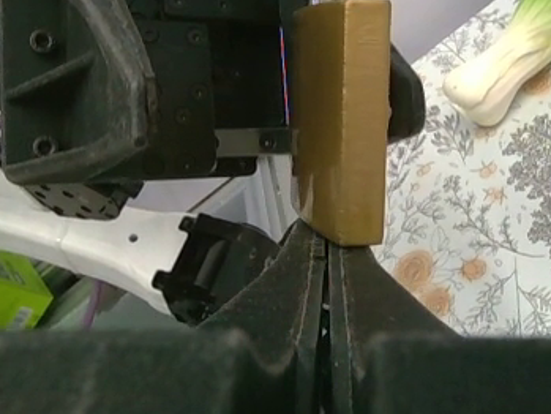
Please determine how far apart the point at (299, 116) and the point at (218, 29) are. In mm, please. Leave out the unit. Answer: 86
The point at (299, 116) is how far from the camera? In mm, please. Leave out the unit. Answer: 131
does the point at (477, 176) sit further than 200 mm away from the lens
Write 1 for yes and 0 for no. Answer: 1
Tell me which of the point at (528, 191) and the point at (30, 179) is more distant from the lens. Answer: point at (528, 191)
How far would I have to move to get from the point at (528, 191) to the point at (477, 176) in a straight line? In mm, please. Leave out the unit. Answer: 55
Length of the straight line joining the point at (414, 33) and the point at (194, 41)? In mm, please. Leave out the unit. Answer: 566
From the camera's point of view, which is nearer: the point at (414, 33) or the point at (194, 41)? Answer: point at (194, 41)
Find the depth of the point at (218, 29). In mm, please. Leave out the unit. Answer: 204
